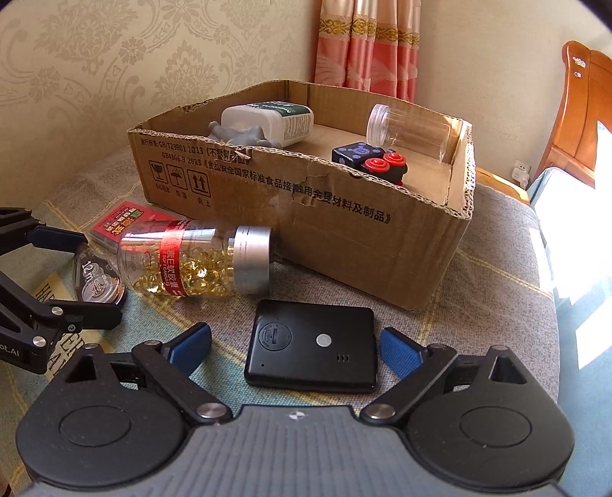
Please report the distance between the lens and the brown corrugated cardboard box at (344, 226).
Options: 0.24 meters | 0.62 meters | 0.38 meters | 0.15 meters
0.15 meters
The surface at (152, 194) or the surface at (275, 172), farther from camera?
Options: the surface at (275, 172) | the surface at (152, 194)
the surface at (152, 194)
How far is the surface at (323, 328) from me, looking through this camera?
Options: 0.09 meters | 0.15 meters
0.15 meters
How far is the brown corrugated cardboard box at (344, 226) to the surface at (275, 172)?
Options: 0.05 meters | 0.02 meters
0.05 meters
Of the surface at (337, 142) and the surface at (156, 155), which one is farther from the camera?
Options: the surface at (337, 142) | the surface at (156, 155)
the surface at (337, 142)
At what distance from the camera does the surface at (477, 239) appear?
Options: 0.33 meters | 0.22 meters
0.22 meters
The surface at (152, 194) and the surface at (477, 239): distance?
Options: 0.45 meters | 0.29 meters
0.29 meters
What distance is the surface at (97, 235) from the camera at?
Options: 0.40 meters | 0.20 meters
0.20 meters
